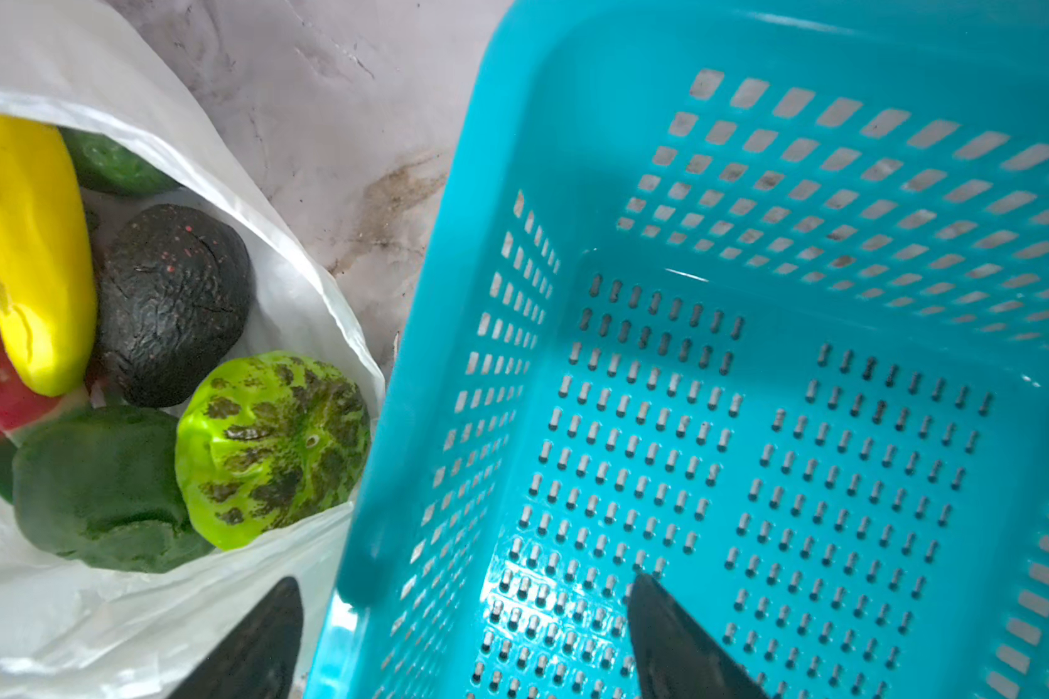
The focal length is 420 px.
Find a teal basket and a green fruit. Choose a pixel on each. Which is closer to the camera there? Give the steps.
Teal basket: at (736, 378), depth ≈ 18.5 cm
Green fruit: at (276, 419), depth ≈ 15.2 cm
Compare the depths: 15.2 < 18.5
Closer: green fruit
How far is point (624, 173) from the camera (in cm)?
14.2
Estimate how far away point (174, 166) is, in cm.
13.4
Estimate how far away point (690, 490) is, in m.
0.19
